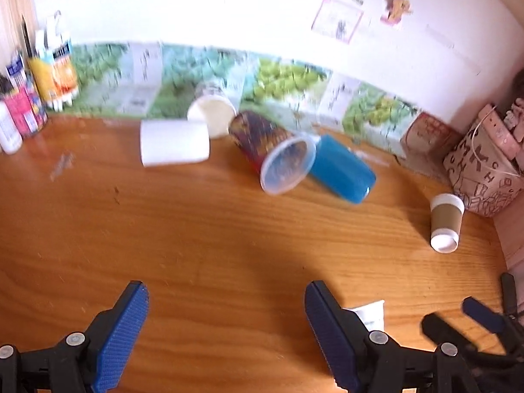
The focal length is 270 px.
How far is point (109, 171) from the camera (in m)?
0.352
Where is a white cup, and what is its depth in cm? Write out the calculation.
Location: (167, 142)
Edges: (140, 143), (209, 143)
Size in pixels = 209 - 140 = 69 px
Actual size ~ 9.1 cm
Distance = focal length * actual size / size in pixels = 270 * 9.1 / 69 = 35.6 cm
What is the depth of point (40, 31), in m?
0.282
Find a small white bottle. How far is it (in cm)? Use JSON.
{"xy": [11, 142], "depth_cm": 34.0}
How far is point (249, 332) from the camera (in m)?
0.264
